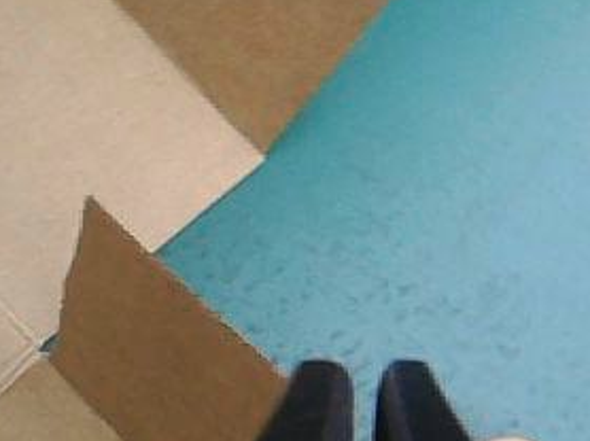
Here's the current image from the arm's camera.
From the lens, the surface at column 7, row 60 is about 15.1 in away.
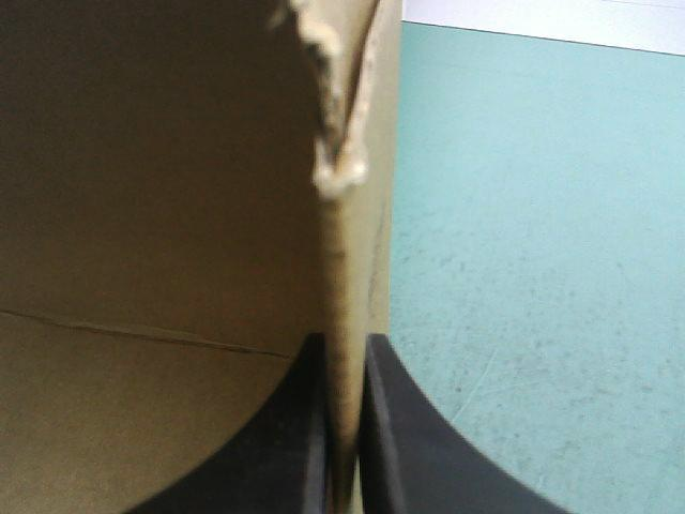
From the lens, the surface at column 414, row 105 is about 15.3 in away.
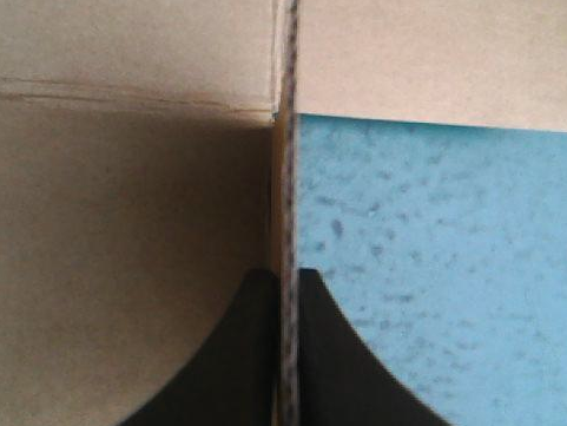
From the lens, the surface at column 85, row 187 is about 6.2 in away.
